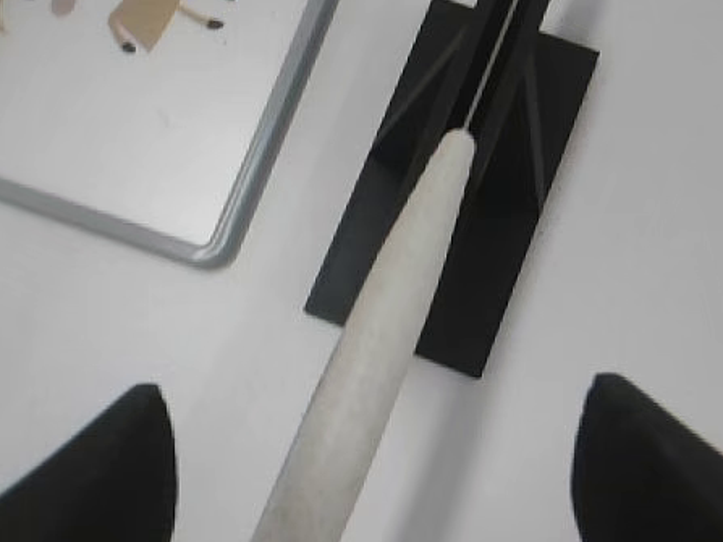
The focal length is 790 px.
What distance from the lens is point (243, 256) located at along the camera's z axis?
0.332 metres

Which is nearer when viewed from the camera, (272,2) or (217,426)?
(217,426)

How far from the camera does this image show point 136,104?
340 millimetres

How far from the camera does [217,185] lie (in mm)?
332

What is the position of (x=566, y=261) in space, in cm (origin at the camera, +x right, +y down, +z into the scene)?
(8.5, -0.4, 32.7)

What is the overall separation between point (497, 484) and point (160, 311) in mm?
153

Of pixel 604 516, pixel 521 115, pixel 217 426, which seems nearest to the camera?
pixel 604 516

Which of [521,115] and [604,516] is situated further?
[521,115]

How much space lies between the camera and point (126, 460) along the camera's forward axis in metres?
0.099

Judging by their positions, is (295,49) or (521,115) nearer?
(521,115)

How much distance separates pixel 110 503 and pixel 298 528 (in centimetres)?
8.1

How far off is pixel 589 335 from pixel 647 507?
0.767 feet

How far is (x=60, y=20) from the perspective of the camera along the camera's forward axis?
0.348 meters

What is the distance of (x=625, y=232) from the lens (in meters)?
0.329

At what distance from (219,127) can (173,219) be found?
0.143ft

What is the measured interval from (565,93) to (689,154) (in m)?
0.059

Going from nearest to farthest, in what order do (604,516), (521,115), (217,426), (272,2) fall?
(604,516)
(521,115)
(217,426)
(272,2)

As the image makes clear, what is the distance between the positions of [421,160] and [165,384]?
162 mm

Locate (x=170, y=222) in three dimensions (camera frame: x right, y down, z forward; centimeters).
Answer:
(-7.8, -2.0, 33.0)

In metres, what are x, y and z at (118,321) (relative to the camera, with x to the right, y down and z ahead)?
(-0.099, 0.021, 0.328)

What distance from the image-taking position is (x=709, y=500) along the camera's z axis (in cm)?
8.2

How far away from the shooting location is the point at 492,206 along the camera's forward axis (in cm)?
32.9

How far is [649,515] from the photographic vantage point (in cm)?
9.4
